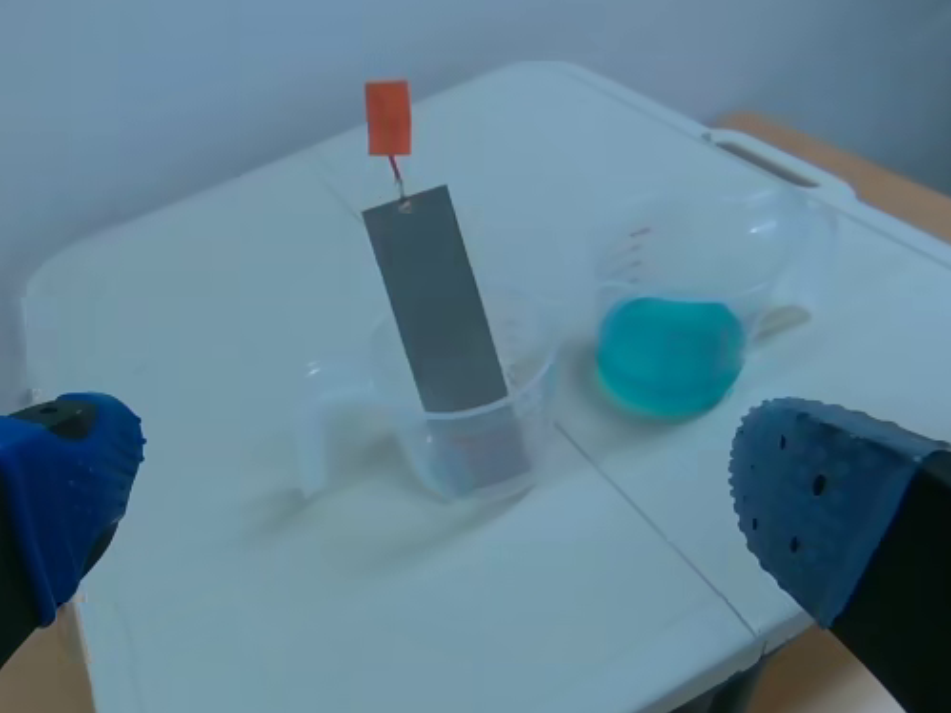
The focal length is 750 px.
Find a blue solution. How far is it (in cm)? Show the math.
Position in the image: (669, 355)
Endpoints: (597, 353), (741, 363)
Span in pixels = √((741 - 597)² + (363 - 353)²) = 144 px
Physical span ≈ 7.3 cm
Distance from the camera = focal length · physical span / span in pixels = 750 · 7.3 / 144 = 38.0 cm
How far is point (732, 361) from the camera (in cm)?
38.8
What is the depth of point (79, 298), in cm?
58.6
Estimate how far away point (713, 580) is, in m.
0.335
